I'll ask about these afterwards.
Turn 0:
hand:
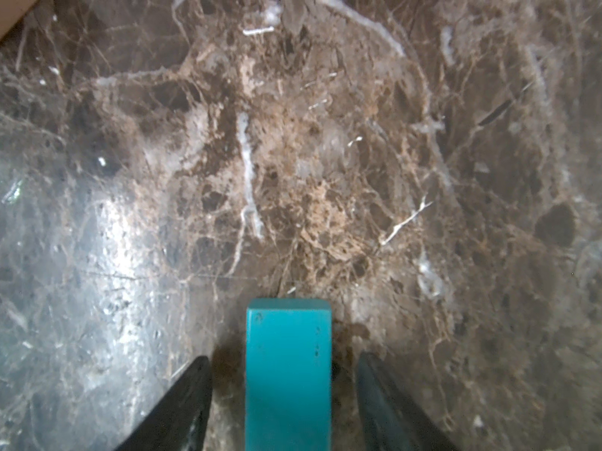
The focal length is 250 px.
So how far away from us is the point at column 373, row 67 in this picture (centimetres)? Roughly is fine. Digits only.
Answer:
10
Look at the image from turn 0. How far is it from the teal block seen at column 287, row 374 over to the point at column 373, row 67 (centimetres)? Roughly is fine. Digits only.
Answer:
11
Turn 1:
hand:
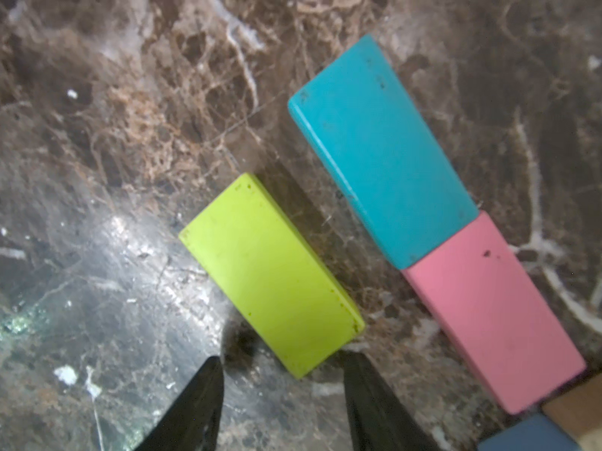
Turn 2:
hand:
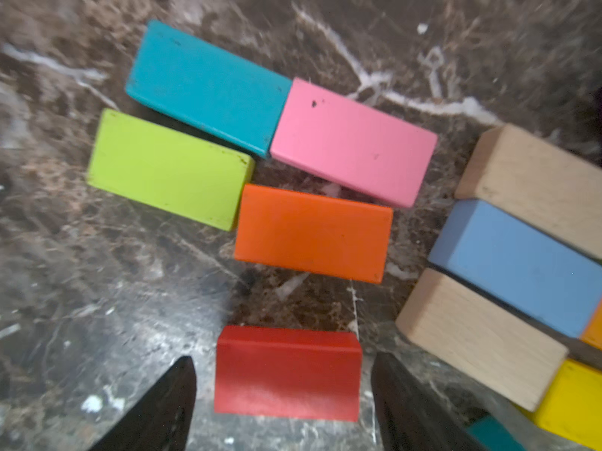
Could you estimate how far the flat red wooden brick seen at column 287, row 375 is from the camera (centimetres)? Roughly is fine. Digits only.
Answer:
10
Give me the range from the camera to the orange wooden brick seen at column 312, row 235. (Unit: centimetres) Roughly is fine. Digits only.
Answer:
10
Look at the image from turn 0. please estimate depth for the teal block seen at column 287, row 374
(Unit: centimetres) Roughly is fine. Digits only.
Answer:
9
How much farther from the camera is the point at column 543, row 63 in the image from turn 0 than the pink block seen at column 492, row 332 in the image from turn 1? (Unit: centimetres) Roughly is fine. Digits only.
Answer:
2
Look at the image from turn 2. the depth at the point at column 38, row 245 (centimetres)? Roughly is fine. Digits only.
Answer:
11
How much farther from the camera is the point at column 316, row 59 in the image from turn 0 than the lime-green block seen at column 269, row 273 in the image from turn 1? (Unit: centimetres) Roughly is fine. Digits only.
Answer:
2
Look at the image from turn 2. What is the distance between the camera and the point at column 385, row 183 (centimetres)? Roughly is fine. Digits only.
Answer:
10
